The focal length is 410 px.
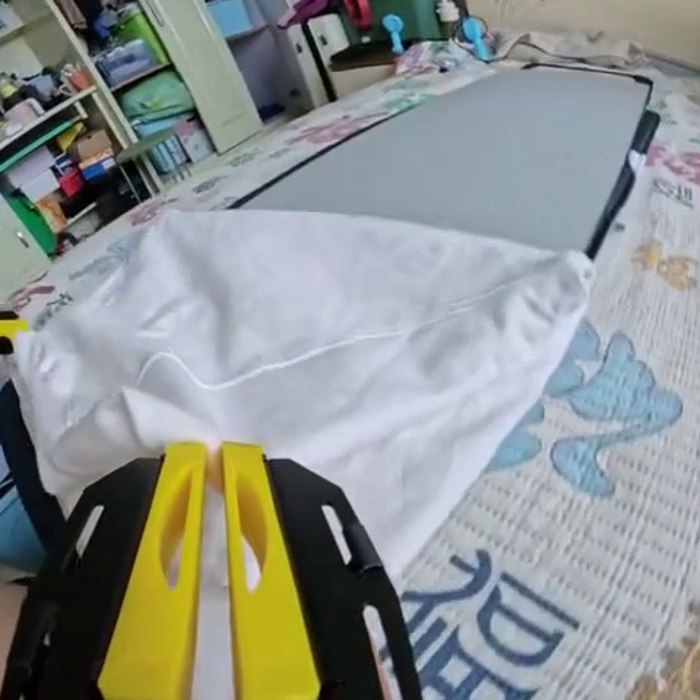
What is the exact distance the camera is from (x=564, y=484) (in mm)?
342

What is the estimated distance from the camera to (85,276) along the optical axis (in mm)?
1023

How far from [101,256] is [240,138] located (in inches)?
147.95

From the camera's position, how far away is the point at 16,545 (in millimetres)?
934

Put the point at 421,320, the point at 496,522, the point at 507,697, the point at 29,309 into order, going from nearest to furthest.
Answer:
the point at 507,697
the point at 496,522
the point at 421,320
the point at 29,309

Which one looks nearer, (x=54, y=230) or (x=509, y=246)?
(x=509, y=246)

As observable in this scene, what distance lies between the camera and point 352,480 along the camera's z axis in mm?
345

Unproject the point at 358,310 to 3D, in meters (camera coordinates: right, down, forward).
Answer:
(0.011, -0.048, 0.517)

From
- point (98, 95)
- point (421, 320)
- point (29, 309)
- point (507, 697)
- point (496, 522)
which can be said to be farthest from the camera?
point (98, 95)

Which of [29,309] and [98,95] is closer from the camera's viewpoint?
[29,309]

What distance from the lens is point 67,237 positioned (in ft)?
12.585

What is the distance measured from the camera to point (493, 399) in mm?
385

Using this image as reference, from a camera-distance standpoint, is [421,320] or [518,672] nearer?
[518,672]

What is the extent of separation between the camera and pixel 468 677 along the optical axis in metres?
0.236

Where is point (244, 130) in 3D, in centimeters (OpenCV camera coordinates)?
(-97.5, -245.0, 429.4)

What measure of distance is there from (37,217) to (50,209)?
16.4 cm

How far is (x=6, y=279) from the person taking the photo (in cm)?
305.5

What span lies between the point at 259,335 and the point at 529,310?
1.037ft

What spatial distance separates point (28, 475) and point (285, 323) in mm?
462

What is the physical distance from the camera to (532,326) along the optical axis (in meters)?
0.445

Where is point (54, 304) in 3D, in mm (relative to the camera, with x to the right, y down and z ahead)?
(-777, -168, 946)

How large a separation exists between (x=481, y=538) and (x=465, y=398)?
0.416ft

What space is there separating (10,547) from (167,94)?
166.32 inches
